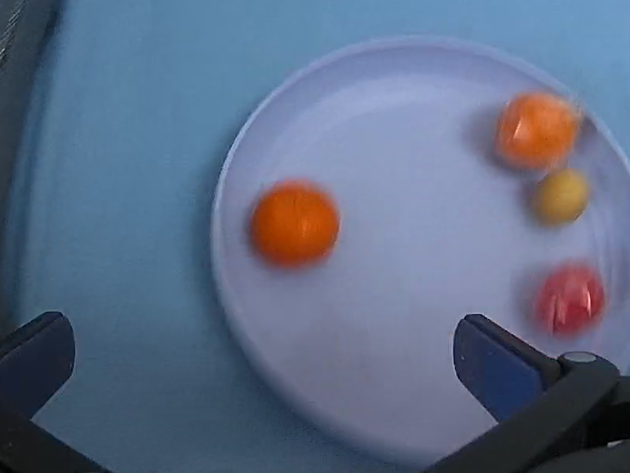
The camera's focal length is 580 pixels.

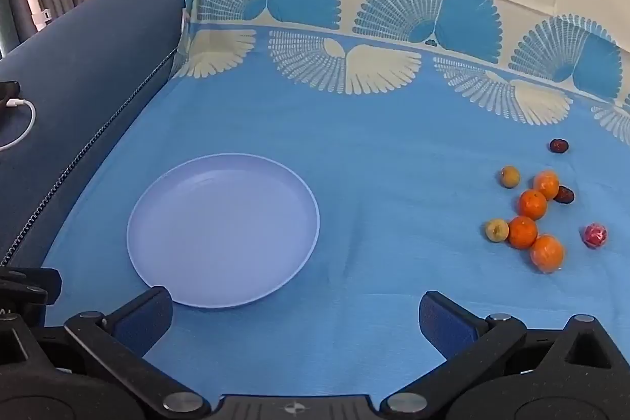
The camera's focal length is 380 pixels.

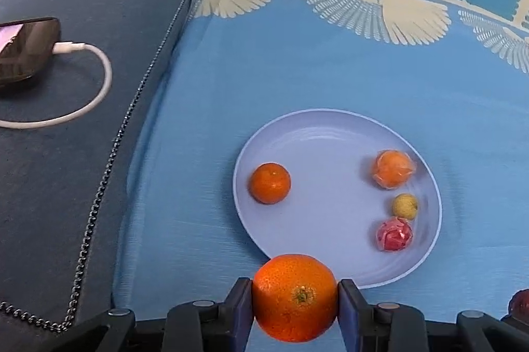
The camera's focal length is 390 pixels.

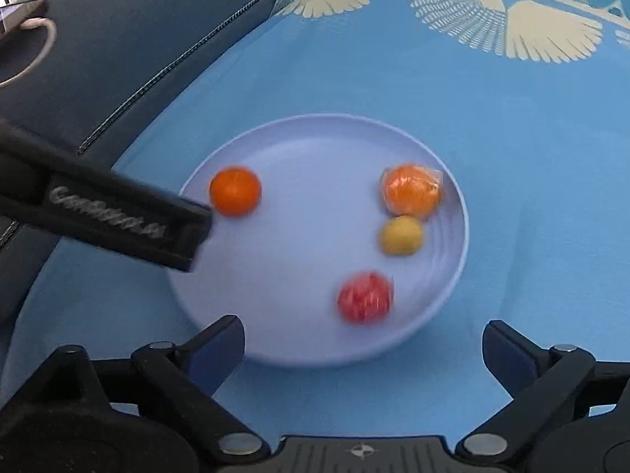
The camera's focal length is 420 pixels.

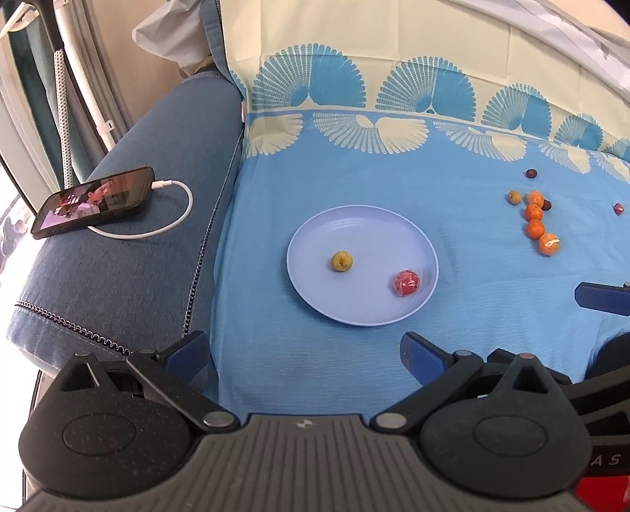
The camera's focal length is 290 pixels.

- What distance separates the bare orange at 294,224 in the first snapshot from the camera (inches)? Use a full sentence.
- The distance between the lens and the bare orange at 294,224 in the first snapshot is 9.3 in.
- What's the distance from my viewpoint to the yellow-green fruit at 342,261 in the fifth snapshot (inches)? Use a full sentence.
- The distance between the lens and the yellow-green fruit at 342,261 in the fifth snapshot is 14.8 in.
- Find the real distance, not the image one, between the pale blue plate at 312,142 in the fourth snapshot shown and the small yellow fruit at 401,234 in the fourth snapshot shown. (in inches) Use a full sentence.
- A straight line from the pale blue plate at 312,142 in the fourth snapshot shown to the small yellow fruit at 401,234 in the fourth snapshot shown would be 4.6 in long.
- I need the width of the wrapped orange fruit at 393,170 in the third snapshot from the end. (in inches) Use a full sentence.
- The true width of the wrapped orange fruit at 393,170 in the third snapshot from the end is 1.5 in.
